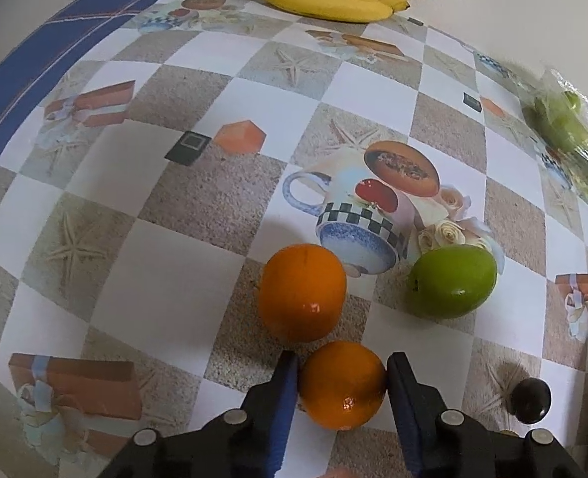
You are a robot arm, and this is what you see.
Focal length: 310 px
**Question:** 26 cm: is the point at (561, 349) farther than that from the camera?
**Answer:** Nope

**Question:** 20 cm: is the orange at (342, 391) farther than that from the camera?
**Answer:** Nope

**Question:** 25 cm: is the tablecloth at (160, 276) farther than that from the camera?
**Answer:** Nope

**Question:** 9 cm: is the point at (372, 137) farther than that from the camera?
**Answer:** Yep

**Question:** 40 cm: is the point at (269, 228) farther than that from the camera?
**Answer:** Nope

